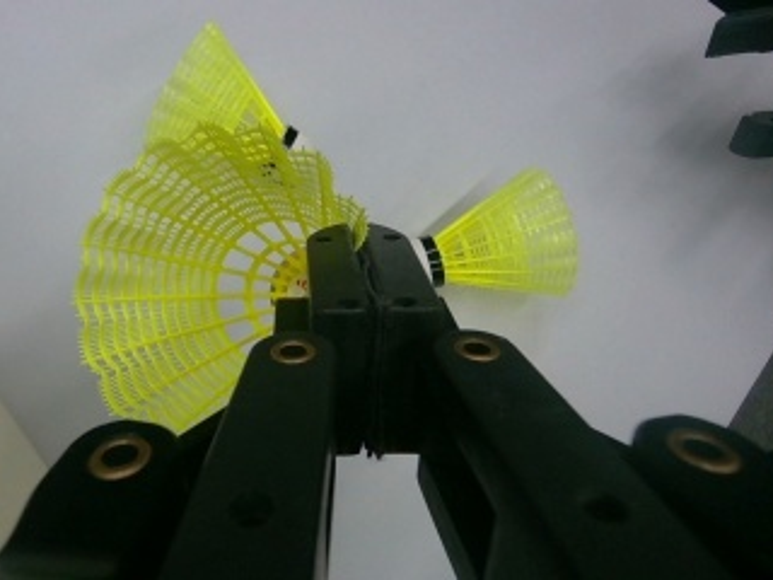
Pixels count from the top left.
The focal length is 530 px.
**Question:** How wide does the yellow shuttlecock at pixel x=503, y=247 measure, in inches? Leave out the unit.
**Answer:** 2.1

